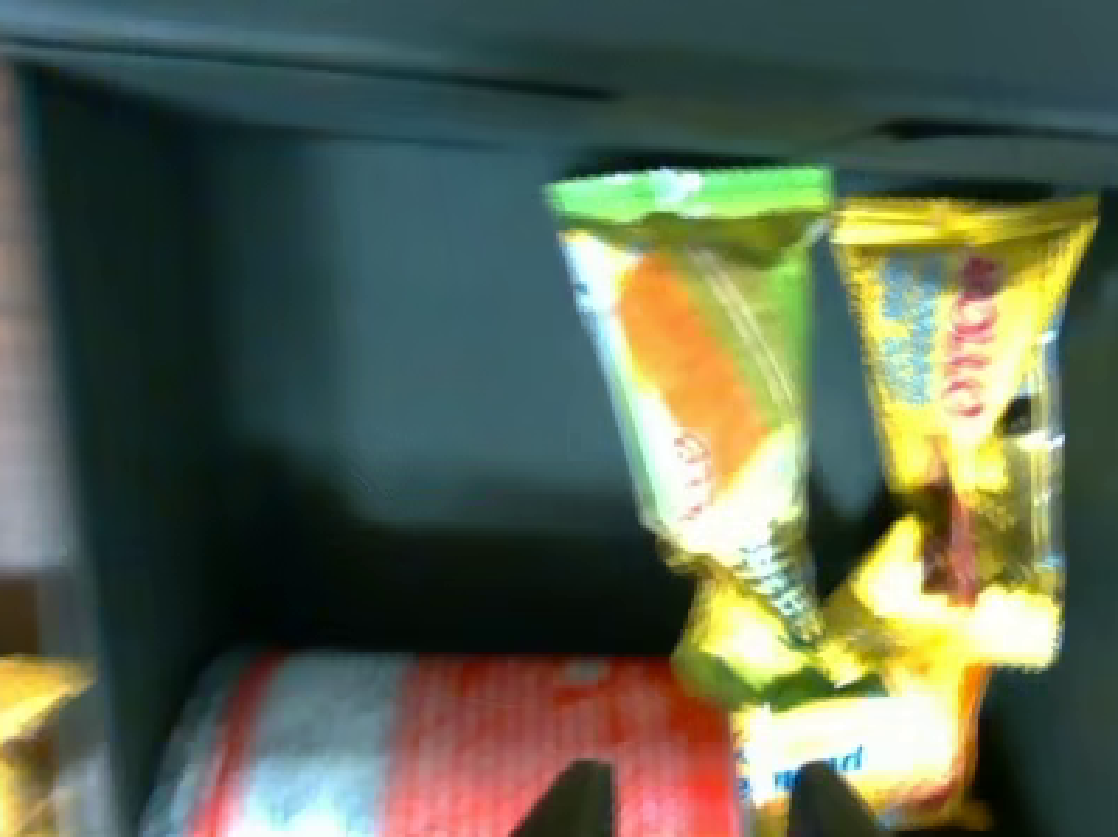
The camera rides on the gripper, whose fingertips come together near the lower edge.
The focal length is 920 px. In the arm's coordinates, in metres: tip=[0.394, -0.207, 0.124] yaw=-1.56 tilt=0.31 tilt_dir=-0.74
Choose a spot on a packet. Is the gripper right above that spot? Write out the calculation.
Packet: at (684, 240)
Spot straight below the gripper: (575, 501)
Gap right in the image ≈ 0.021 m
Gap up in the image ≈ 0.060 m
Image right, in the arm's axes = (cos(yaw), sin(yaw)) = (cos(-1.56), sin(-1.56)) = (0.011, -1.000)
Image up, in the arm's axes = (-sin(yaw), cos(yaw)) = (1.000, 0.011)
Move = gap right × image right + gap up × image up = 0.021 × (0.011, -1.000) + 0.060 × (1.000, 0.011) = (0.060, -0.020) m
Goal = tip + move = (0.394, -0.207) + (0.060, -0.020) = (0.454, -0.227) m
Distance to move = √(0.060² + (-0.020)²) = 0.063 m
Lined up (within 0.02 m)? 0.063 ≥ 0.02, so no
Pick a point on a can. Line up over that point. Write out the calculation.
Can: at (360, 765)
Spot straight below the gripper: (575, 501)
Gap right in the image ≈ -0.044 m
Gap up in the image ≈ -0.034 m
Image right, in the arm's axes = (cos(yaw), sin(yaw)) = (cos(-1.56), sin(-1.56)) = (0.011, -1.000)
Image up, in the arm's axes = (-sin(yaw), cos(yaw)) = (1.000, 0.011)
Move = gap right × image right + gap up × image up = -0.044 × (0.011, -1.000) + (-0.034) × (1.000, 0.011) = (-0.034, 0.044) m
Goal = tip + move = (0.394, -0.207) + (-0.034, 0.044) = (0.360, -0.163) m
Distance to move = √((-0.034)² + 0.044²) = 0.056 m
Already lined up (within 0.02 m)? 0.056 ≥ 0.02, so no
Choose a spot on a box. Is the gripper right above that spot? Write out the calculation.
Box: at (341, 450)
Spot straight below the gripper: (575, 501)
Gap right in the image ≈ -0.053 m
Gap up in the image ≈ 0.014 m
Image right, in the arm's axes = (cos(yaw), sin(yaw)) = (cos(-1.56), sin(-1.56)) = (0.011, -1.000)
Image up, in the arm's axes = (-sin(yaw), cos(yaw)) = (1.000, 0.011)
Move = gap right × image right + gap up × image up = -0.053 × (0.011, -1.000) + 0.014 × (1.000, 0.011) = (0.013, 0.053) m
Goal = tip + move = (0.394, -0.207) + (0.013, 0.053) = (0.407, -0.154) m
Distance to move = √(0.013² + 0.053²) = 0.055 m
Lined up (within 0.02 m)? 0.055 ≥ 0.02, so no
